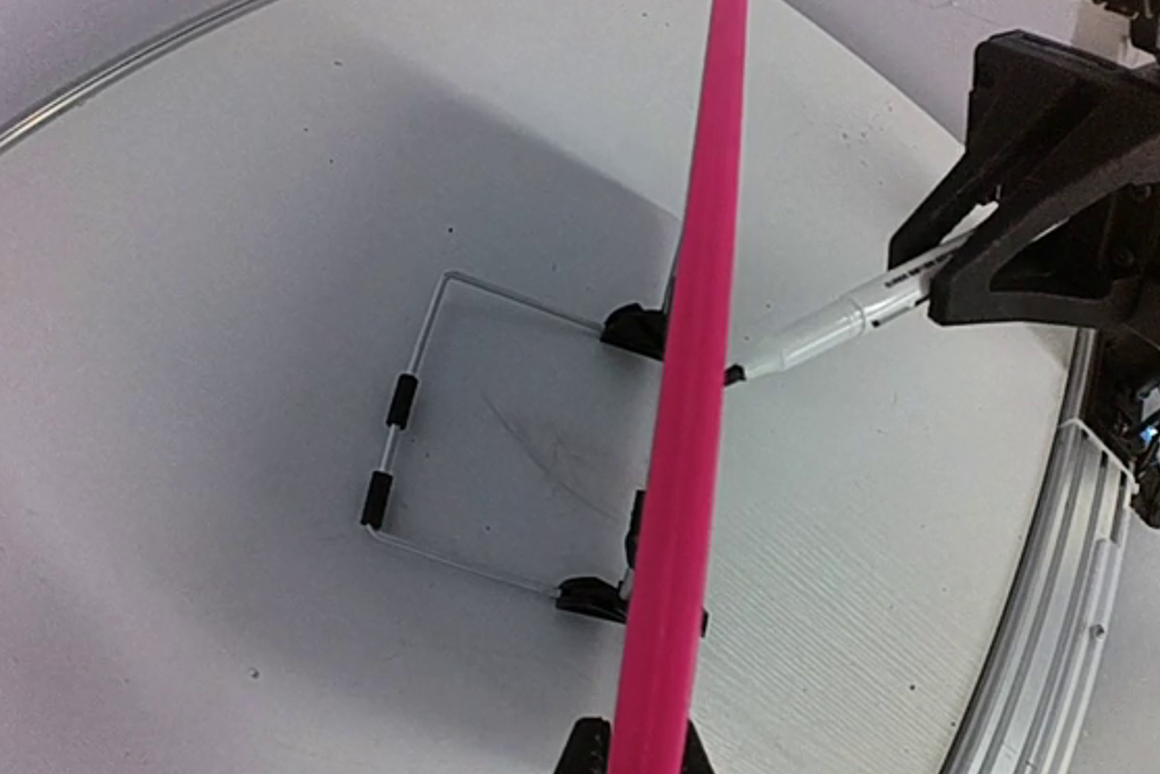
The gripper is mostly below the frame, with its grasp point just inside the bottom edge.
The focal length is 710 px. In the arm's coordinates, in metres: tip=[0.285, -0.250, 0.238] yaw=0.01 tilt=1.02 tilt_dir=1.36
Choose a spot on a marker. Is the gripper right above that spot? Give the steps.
Marker: pixel (891, 295)
Where the gripper would land: (467, 747)
Error right in the picture: about 0.053 m
Error up in the picture: about 0.085 m
Picture right, in the arm's axes = (cos(yaw), sin(yaw)) = (cos(0.01), sin(0.01)) = (1.000, 0.010)
Picture up, in the arm's axes = (-sin(yaw), cos(yaw)) = (-0.010, 1.000)
Move = error right * picture right + error up * picture up = 0.053 * (1.000, 0.010) + 0.085 * (-0.010, 1.000) = (0.052, 0.086) m
Target = tip + move = (0.285, -0.250) + (0.052, 0.086) = (0.337, -0.164) m
Distance to move = sqrt(0.052^2 + 0.086^2) = 0.100 m
Lined up (within 0.02 m)? 0.100 >= 0.02, so no
